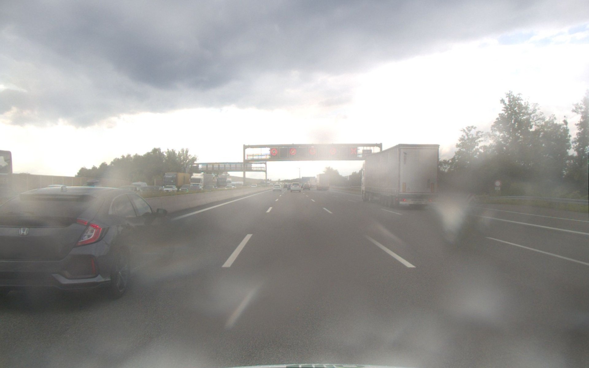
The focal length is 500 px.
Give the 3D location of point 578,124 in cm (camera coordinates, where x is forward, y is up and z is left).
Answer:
(5700, 617, -3211)

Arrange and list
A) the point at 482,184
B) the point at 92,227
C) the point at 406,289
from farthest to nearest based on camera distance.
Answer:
the point at 482,184 → the point at 406,289 → the point at 92,227

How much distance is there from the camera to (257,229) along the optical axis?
54.9 feet

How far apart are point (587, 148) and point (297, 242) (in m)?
53.1

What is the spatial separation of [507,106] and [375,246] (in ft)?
205

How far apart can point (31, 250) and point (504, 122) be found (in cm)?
6875

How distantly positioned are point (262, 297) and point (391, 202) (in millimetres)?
28003

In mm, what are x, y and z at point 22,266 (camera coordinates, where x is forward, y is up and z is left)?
(4250, -699, 2375)

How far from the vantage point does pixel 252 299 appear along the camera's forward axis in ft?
21.8

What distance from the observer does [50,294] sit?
4317mm

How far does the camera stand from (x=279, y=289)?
7.32 m

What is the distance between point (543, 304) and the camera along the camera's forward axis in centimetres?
644

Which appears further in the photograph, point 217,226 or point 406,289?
point 217,226

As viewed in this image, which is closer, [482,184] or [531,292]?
[531,292]

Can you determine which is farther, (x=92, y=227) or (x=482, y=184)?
(x=482, y=184)

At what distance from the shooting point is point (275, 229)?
16861 mm

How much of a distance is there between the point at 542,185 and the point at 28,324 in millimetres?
61339

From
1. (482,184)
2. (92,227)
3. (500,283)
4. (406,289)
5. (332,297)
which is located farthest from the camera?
(482,184)

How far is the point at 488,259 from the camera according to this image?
412 inches

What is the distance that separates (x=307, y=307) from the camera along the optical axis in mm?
6314

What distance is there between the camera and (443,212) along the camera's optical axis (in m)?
29.1

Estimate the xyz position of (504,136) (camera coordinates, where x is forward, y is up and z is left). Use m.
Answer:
(64.83, 5.53, -26.83)

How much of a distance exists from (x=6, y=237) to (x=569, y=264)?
9.79m
